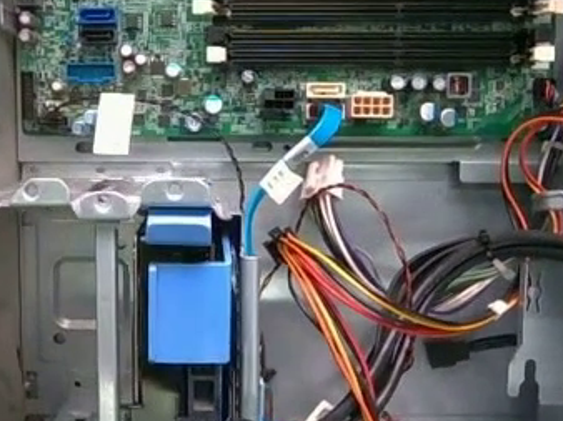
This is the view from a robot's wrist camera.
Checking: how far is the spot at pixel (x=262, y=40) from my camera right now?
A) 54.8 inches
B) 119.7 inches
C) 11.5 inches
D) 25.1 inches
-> C
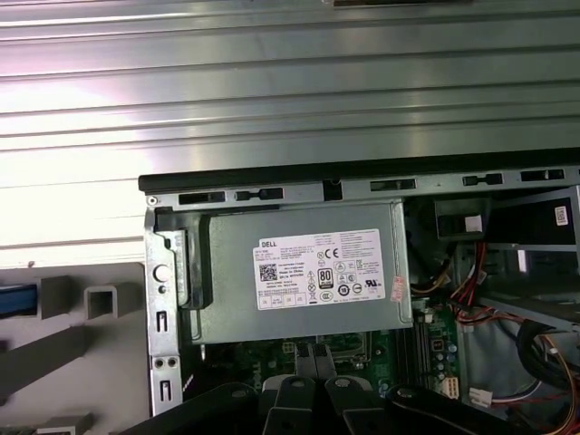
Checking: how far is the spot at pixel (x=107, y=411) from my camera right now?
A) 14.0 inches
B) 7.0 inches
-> A
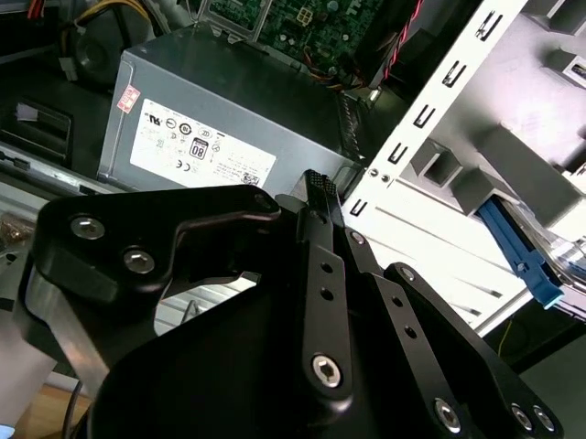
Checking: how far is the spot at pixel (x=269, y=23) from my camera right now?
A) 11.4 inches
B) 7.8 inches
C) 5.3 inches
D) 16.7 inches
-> A
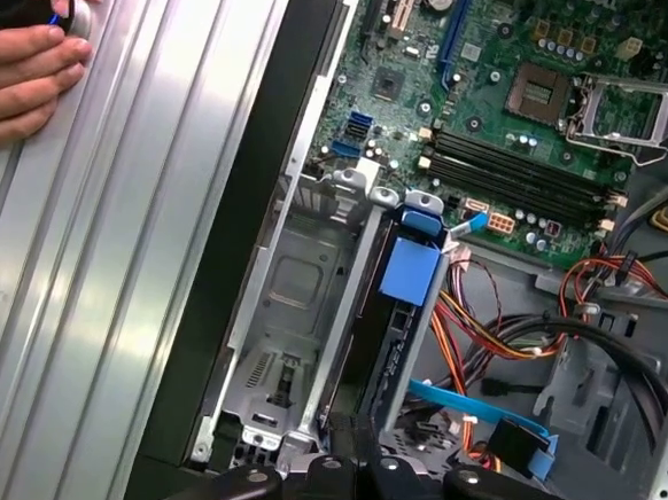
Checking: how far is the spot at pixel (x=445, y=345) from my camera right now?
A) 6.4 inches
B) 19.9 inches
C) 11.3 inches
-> C
